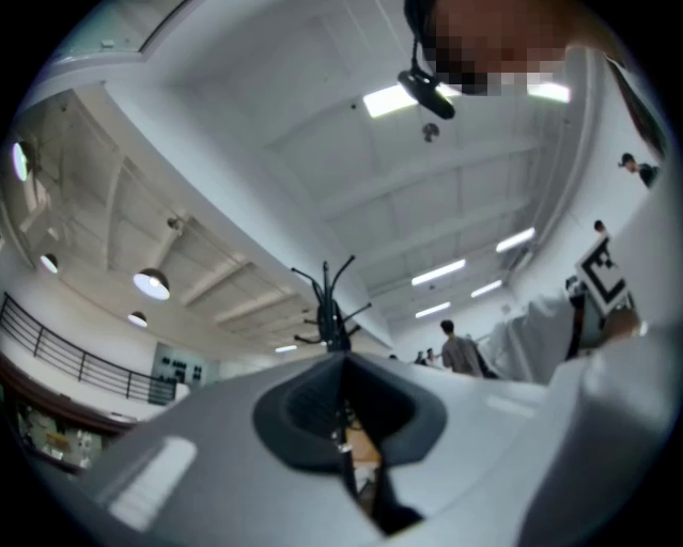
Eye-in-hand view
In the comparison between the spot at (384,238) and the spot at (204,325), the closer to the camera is the spot at (384,238).
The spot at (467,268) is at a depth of 3.1 metres.
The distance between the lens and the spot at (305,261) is 1.4 metres.
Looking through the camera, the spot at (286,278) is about 1.3 metres away.
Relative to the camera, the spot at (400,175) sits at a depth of 1.7 metres.
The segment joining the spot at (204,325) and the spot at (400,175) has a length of 4.6 metres.
